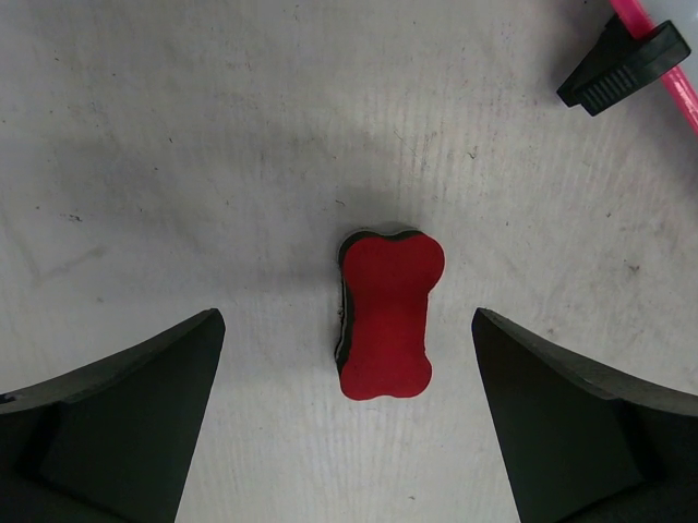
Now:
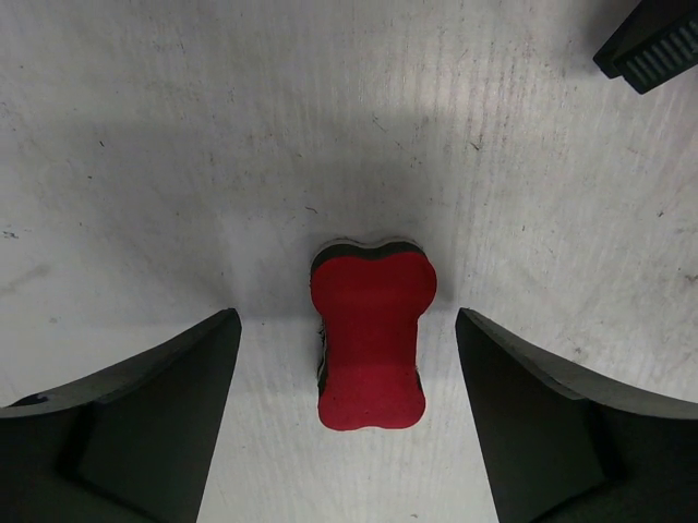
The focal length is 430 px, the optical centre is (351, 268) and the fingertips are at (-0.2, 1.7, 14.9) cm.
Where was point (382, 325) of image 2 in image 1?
[400, 299]
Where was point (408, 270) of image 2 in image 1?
[423, 251]
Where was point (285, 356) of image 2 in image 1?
[306, 336]
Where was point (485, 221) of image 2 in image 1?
[478, 217]
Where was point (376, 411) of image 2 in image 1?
[390, 380]
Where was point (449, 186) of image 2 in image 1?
[451, 187]
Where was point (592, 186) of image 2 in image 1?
[558, 191]
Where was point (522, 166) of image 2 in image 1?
[506, 172]
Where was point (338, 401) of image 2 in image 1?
[358, 370]
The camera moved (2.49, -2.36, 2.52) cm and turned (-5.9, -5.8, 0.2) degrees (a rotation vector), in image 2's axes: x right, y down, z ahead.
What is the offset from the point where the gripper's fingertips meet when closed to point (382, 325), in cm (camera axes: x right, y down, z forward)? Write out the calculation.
In image 1: (400, 299)
Lens distortion: small
Without the rotation = (400, 299) rotated by (5.9, 5.8, -0.2) degrees = (445, 255)
Shift in y = 255 - 325 = -70 px
Pixels from centre = 255 - 268 = -13 px
Depth = (focal length * move down - pixels from centre * move ahead) / shift = (430 * (-2.36) - (-13) * 2.52) / (-70) = (-1014.8 - (-32.76)) / (-70) = -982.04 / (-70) = 14.0 cm
Right of the camera = (x - centre x) * depth / focal length = (382 - 351) * 14.0 / 430 = 1.0 cm
Down from the camera = (y - centre y) * depth / focal length = (325 - 268) * 14.0 / 430 = 1.9 cm
From the fingertips = (right, down, depth) - fingertips = (1.0, 1.9, 14.0) - (-0.2, 1.7, 14.9) = (1.2, 0.2, -0.9) cm
Between the fingers? yes
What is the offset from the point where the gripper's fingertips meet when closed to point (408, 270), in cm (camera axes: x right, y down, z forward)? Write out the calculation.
In image 1: (423, 251)
Lens distortion: small
Without the rotation = (423, 251) rotated by (5.9, 5.8, -0.2) degrees = (470, 205)
Shift in y = 205 - 270 = -65 px
Pixels from centre = 205 - 268 = -63 px
Depth = (focal length * move down - pixels from centre * move ahead) / shift = (430 * (-2.36) - (-63) * 2.52) / (-65) = (-1014.8 - (-158.76)) / (-65) = -856.04 / (-65) = 13.2 cm
Right of the camera = (x - centre x) * depth / focal length = (408 - 351) * 13.2 / 430 = 1.7 cm
Down from the camera = (y - centre y) * depth / focal length = (270 - 268) * 13.2 / 430 = 0.1 cm
From the fingertips = (right, down, depth) - fingertips = (1.7, 0.1, 13.2) - (-0.2, 1.7, 14.9) = (1.9, -1.6, -1.7) cm
Between the fingers? no
